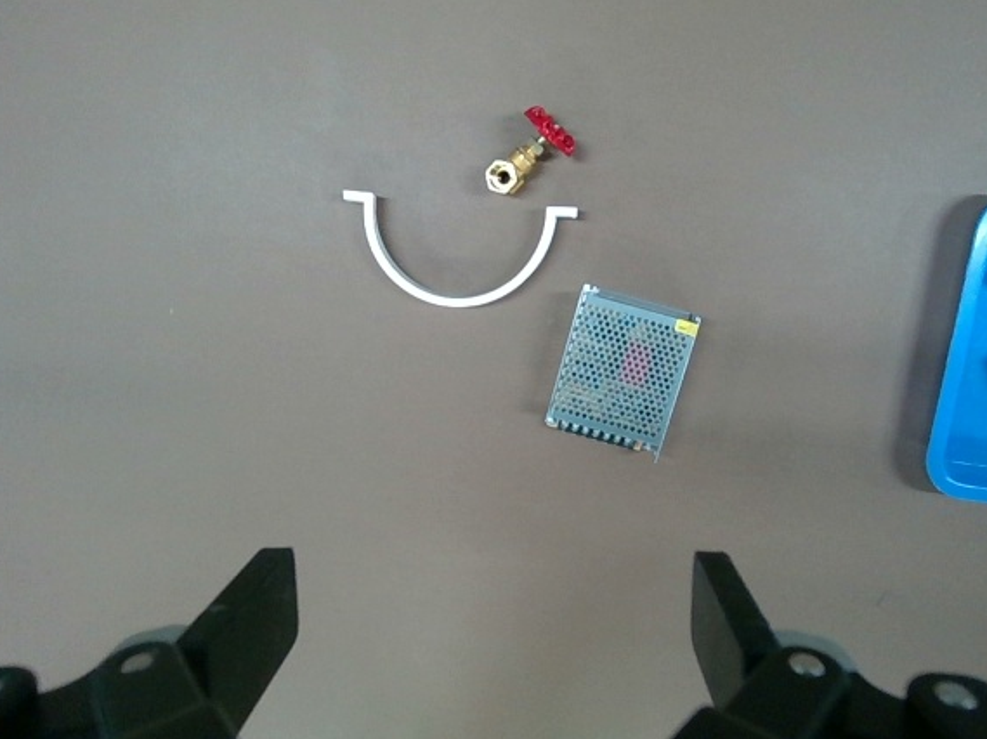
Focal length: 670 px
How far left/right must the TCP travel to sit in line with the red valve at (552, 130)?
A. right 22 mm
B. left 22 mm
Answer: A
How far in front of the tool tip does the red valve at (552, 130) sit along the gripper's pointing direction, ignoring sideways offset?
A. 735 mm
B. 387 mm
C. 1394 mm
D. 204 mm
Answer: B
